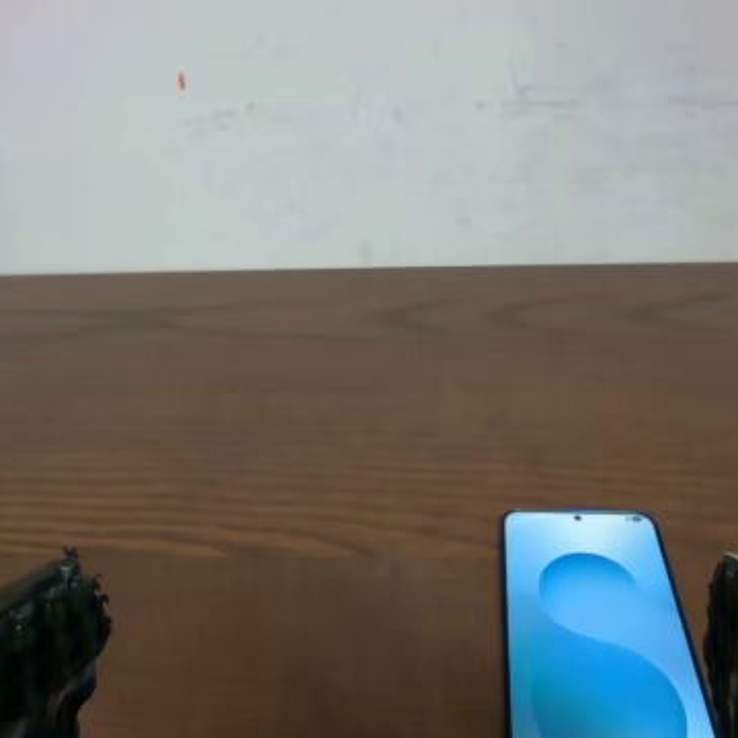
Q1. how far to the phone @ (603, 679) from the fingertips
[cm] Round it.
A1. 19

